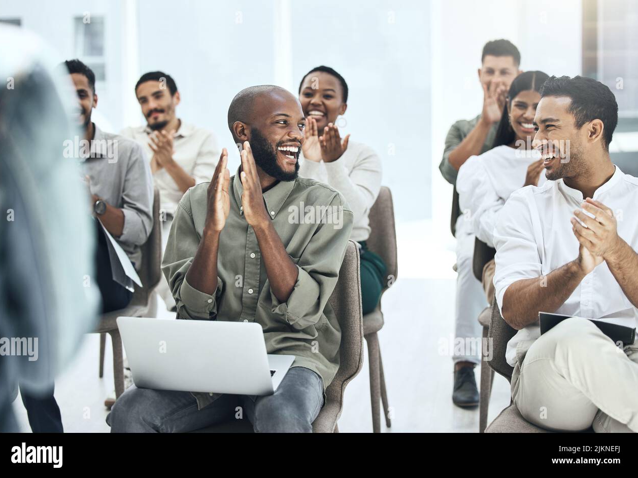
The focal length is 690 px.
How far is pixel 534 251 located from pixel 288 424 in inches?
27.5

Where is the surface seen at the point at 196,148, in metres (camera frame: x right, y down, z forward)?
(-0.64, -0.47, 3.60)

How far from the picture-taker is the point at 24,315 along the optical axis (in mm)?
1270

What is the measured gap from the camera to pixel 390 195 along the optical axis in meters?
2.61

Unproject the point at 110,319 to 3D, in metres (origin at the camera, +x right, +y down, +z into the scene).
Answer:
(-0.70, 0.27, 2.30)

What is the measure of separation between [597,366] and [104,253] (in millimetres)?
1552

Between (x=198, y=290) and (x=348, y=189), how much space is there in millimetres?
974

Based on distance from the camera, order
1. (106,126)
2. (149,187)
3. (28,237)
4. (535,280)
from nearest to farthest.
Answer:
(28,237) → (535,280) → (149,187) → (106,126)

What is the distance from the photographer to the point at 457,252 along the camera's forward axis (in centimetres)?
294

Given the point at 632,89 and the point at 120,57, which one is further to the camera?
the point at 120,57

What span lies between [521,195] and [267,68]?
4502mm

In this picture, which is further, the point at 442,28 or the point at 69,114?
the point at 442,28

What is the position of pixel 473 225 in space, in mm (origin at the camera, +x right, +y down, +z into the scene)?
(578, -49, 2579)

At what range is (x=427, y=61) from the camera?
18.8 feet

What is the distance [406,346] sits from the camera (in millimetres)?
3535

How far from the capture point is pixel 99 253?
222cm

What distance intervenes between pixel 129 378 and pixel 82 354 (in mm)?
724

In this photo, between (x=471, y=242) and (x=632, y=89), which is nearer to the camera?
(x=471, y=242)

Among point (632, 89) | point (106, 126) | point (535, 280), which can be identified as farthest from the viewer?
point (106, 126)

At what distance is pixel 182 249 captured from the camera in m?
1.70

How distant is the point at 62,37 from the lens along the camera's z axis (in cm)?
595

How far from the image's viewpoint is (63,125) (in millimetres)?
1253

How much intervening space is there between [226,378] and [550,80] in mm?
1058
